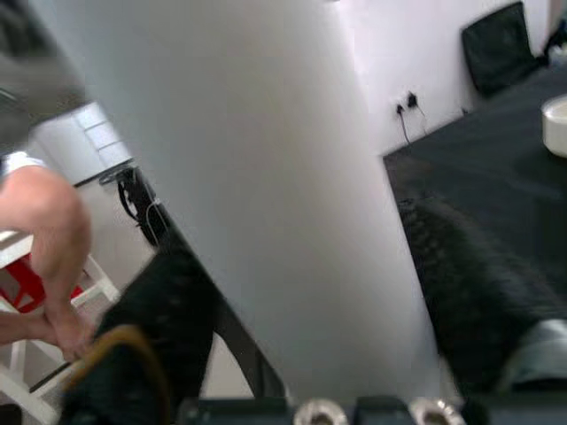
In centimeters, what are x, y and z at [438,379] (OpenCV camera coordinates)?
(3.0, 3.3, 6.9)

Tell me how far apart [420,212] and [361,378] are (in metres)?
0.04

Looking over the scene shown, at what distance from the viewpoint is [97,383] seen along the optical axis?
0.06m

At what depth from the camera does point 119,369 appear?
64 mm

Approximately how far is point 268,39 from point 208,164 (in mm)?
22

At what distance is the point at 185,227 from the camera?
0.206 feet

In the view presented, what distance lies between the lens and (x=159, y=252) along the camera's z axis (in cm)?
7.2

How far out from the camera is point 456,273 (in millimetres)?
64

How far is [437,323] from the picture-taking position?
0.07 m

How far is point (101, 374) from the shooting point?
62mm

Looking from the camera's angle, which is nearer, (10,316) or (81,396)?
(81,396)

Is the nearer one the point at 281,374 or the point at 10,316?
the point at 281,374

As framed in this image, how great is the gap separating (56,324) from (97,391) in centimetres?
94.8

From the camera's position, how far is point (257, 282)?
0.195ft

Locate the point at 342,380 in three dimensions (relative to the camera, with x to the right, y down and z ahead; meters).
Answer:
(0.011, 0.032, 0.067)

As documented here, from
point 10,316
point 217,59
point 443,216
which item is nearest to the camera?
point 217,59

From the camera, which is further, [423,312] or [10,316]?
[10,316]

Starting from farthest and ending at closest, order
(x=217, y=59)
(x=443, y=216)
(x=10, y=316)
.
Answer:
1. (x=10, y=316)
2. (x=443, y=216)
3. (x=217, y=59)

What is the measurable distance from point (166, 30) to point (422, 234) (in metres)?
0.06

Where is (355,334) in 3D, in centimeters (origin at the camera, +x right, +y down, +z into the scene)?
(1.2, 2.1, 6.1)

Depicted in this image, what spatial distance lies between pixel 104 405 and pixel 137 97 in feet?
0.17

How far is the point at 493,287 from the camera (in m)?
0.06
